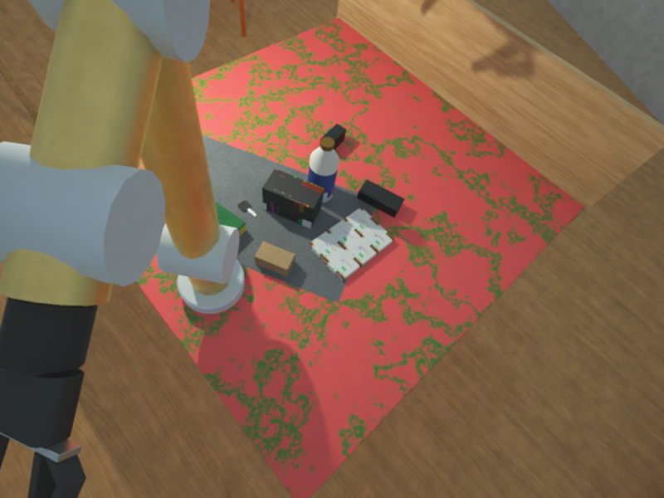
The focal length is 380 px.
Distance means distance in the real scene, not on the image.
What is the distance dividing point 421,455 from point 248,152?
1218 millimetres

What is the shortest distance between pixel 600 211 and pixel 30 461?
2755mm

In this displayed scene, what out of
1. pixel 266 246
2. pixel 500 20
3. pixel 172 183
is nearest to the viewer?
pixel 172 183

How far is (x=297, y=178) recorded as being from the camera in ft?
2.88

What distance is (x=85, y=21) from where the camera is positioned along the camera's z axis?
0.955 feet

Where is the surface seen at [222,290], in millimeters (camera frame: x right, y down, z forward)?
(-222, 85, 779)

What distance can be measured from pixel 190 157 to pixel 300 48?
37.38 inches

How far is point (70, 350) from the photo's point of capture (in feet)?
1.02

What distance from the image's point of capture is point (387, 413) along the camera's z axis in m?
0.74

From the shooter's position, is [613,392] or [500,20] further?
[613,392]

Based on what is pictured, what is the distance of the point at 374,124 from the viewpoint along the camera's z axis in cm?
111.6

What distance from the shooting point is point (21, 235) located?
0.928ft

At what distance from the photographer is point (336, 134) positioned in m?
1.02

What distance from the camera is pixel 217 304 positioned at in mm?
764

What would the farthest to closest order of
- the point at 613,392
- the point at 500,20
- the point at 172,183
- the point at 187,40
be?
the point at 613,392 → the point at 500,20 → the point at 172,183 → the point at 187,40

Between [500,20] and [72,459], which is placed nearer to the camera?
[72,459]

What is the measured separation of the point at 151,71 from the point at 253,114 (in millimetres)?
786

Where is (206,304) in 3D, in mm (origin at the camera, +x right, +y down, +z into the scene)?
(-250, 110, 762)

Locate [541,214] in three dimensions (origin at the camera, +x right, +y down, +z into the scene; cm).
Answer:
(56.3, -9.3, 103.0)

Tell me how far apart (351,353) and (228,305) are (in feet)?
0.89

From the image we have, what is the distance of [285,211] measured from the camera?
895mm

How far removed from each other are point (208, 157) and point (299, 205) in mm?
307
